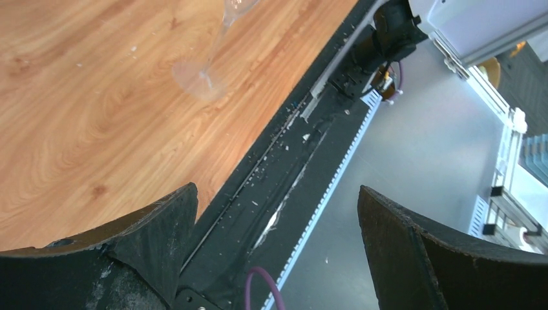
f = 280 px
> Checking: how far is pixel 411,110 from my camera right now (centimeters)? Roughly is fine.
61 cm.
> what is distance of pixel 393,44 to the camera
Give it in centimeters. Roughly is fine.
I'd say 46 cm.
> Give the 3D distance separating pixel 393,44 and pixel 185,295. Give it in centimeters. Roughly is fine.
Around 48 cm, point to point.
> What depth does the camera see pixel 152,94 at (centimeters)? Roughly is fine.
The depth is 38 cm.
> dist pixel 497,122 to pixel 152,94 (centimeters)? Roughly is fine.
88 cm
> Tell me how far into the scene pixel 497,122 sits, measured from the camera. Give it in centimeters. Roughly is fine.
77 cm.
